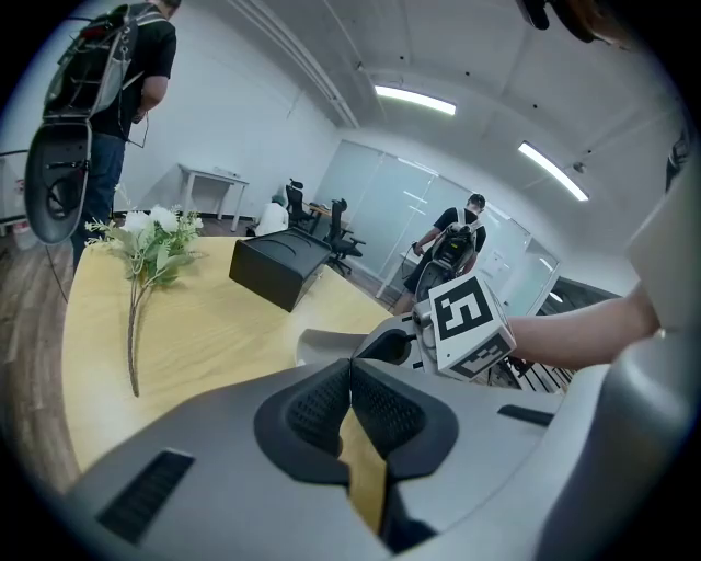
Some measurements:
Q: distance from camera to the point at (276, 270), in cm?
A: Approximately 26.8 cm.
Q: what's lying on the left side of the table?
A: a sprig of white flowers
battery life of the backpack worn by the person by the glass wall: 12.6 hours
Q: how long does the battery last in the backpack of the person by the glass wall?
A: it lasts 12.6 hours.
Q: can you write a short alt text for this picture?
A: a gripper reaches over a wooden table with flowers and a black box while two people wearing backpacks stand in the room.
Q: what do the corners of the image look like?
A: black, from the fisheye lens
